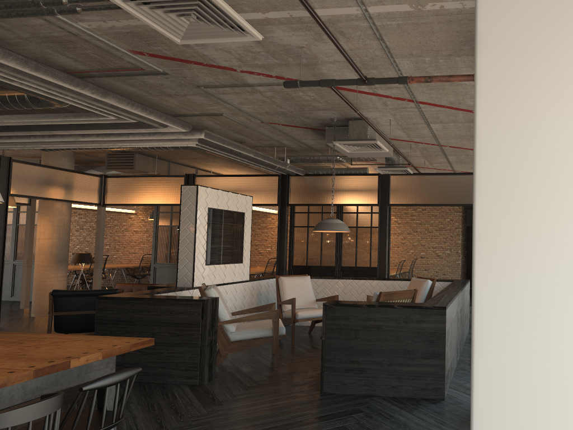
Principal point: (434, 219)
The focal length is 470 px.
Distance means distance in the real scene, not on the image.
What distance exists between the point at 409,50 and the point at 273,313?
126 inches

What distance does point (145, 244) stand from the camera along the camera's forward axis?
14.5m

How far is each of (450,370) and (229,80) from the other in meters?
3.79

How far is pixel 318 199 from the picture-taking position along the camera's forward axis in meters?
8.85

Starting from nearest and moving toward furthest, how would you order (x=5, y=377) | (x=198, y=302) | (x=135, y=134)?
(x=5, y=377)
(x=198, y=302)
(x=135, y=134)

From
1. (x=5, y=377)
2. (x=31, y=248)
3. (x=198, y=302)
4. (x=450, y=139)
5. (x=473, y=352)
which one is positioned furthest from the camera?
(x=31, y=248)

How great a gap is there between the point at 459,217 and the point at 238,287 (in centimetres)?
744

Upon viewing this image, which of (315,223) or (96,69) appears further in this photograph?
(315,223)

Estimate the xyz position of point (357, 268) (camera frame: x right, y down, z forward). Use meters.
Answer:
(-1.59, 1.02, 9.72)

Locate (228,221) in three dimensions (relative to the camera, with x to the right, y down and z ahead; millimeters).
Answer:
(-2907, 32, 6565)

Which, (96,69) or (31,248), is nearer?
(96,69)

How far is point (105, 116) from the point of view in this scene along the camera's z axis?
16.6 feet

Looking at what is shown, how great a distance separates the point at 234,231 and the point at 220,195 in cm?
63

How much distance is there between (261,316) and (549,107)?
198 inches

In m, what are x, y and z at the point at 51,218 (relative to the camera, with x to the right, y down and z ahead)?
(-7.09, -0.03, 8.63)

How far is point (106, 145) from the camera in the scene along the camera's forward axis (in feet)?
21.6

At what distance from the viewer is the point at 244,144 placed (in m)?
8.05

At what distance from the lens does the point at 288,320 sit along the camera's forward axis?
21.6 feet

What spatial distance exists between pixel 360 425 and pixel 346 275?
20.8ft

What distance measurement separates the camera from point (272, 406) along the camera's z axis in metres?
3.93

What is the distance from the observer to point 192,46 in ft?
13.5

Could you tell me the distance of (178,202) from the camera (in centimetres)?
923

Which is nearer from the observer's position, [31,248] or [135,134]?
[135,134]
